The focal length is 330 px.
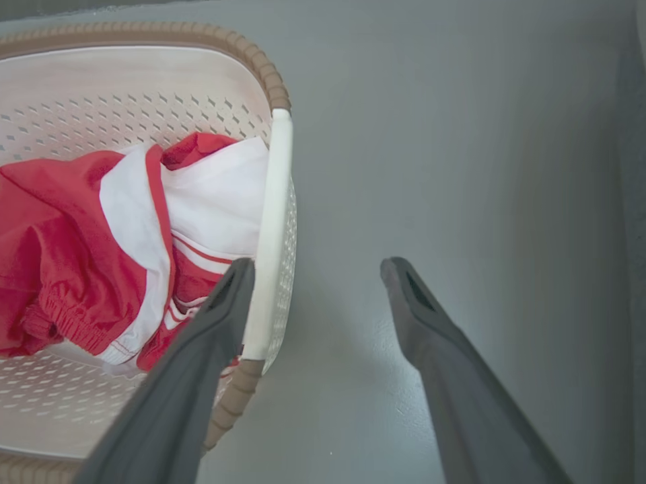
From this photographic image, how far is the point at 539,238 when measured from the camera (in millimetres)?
277

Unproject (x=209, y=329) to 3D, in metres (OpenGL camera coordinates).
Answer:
(-0.030, -0.023, -0.086)

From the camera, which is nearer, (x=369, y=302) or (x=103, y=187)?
(x=103, y=187)

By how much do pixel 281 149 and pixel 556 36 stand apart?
31.7cm

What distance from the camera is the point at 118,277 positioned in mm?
237

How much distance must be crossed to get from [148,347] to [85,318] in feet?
0.18

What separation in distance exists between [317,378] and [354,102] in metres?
0.25

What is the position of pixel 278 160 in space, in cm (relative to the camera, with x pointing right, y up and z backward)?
(-2.1, 3.9, -15.5)

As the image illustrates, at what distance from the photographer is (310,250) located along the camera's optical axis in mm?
293

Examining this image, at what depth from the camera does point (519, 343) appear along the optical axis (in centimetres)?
26.3

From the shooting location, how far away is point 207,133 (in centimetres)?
25.3

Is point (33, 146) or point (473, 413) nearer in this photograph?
point (473, 413)

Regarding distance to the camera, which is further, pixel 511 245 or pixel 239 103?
pixel 511 245

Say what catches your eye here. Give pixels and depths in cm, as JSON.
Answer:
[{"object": "clothes", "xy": [25, 269], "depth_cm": 22.0}]

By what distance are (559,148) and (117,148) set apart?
0.38m

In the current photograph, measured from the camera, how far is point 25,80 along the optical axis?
0.716ft

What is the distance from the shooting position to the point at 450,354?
7.4 centimetres

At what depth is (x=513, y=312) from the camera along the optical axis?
0.27 metres
